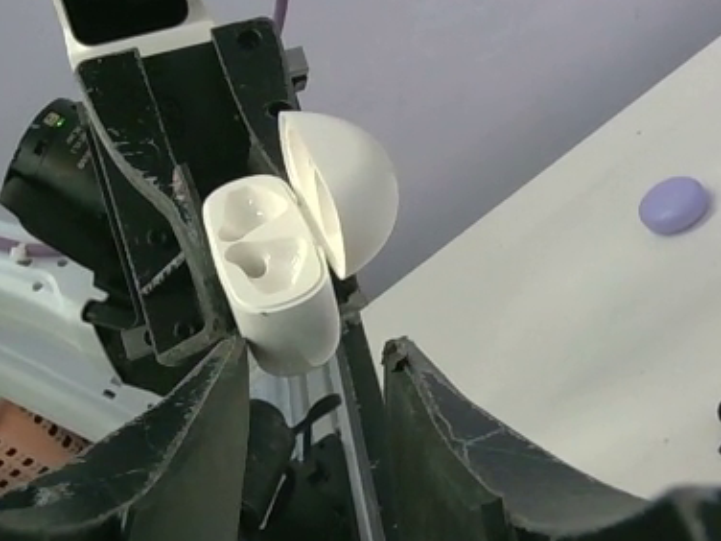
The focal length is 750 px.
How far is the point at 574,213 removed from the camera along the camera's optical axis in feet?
2.184

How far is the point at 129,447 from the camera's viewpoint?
0.090 metres

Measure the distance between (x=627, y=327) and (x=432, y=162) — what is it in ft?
1.015

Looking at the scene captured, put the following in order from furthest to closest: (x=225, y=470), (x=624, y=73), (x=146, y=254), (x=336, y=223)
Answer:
(x=624, y=73) > (x=146, y=254) > (x=336, y=223) > (x=225, y=470)

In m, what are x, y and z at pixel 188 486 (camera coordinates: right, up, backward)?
(-0.020, -0.025, -0.085)

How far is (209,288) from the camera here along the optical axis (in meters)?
0.160

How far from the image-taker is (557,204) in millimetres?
694

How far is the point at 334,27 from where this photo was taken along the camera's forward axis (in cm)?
70.0

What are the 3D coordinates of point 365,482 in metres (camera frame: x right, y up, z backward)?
(0.003, -0.172, -0.610)

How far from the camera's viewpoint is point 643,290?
1.812 ft

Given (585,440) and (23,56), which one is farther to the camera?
(23,56)

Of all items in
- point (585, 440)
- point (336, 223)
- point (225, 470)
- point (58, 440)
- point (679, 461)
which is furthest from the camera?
point (58, 440)

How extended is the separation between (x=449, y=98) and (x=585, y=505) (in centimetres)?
71.0

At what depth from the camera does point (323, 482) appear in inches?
24.48

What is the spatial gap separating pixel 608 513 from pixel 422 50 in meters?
0.697

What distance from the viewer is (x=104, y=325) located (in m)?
0.362

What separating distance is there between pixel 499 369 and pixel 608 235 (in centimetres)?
14.3

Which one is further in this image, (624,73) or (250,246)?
(624,73)

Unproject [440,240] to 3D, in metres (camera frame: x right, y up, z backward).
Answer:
(0.087, 0.033, -0.828)

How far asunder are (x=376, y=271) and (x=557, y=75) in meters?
0.276

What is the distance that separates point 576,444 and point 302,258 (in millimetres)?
401

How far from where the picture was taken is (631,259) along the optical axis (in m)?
0.583

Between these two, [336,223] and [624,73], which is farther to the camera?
[624,73]
